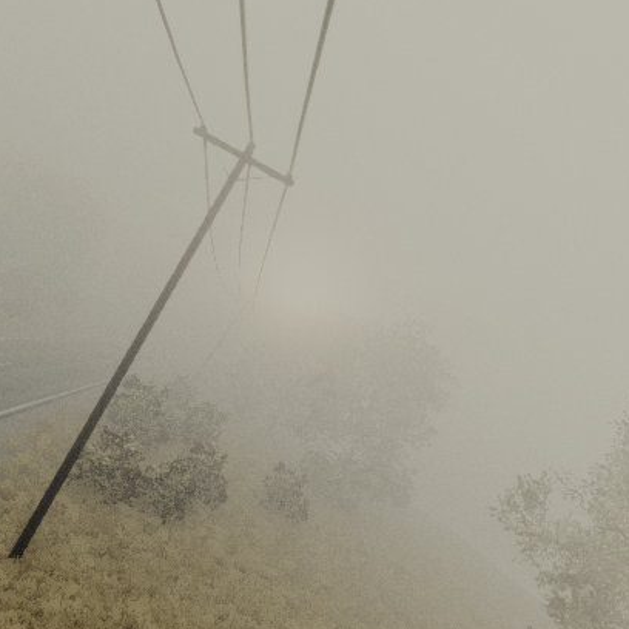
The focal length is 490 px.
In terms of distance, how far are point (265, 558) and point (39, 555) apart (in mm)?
9561

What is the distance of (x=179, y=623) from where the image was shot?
12694 mm

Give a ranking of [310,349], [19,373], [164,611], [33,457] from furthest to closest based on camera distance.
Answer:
[310,349] → [19,373] → [33,457] → [164,611]

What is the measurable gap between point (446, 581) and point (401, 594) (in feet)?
26.6

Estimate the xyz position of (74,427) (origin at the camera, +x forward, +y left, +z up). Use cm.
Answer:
(2329, 1199, -568)

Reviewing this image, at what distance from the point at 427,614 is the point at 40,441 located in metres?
19.5

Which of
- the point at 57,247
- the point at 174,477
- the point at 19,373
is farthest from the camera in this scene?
the point at 57,247

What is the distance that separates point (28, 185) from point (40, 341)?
1781cm

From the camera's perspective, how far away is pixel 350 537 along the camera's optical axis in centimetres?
2832

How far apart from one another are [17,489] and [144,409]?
1030 centimetres

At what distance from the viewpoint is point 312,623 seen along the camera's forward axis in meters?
16.5

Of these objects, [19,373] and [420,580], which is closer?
[19,373]

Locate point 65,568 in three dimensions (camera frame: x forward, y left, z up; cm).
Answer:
(1205, 649, -661)

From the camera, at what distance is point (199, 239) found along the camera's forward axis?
12.8m

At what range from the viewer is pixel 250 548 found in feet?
66.0

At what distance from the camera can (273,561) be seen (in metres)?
20.4

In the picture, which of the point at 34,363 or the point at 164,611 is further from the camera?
the point at 34,363

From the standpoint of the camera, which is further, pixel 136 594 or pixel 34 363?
pixel 34 363

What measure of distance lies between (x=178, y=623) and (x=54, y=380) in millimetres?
21520
